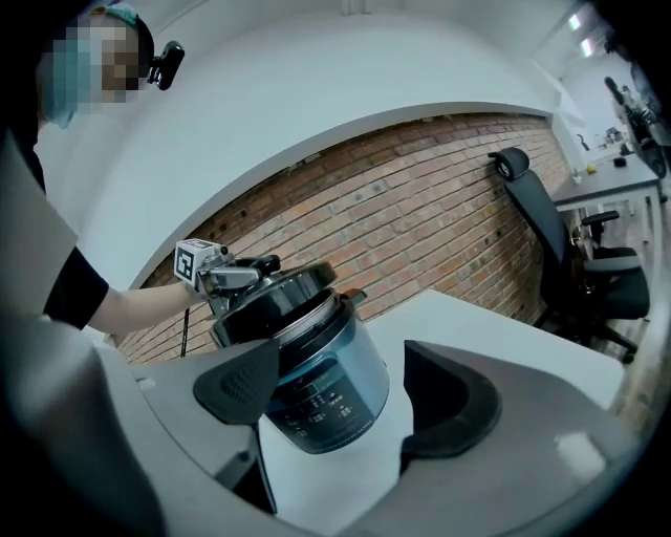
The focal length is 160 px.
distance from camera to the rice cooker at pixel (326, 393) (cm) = 15.0
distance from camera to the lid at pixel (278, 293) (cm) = 17.7
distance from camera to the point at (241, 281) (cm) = 23.0
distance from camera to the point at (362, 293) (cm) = 27.6
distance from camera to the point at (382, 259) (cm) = 58.2
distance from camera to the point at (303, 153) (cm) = 50.8
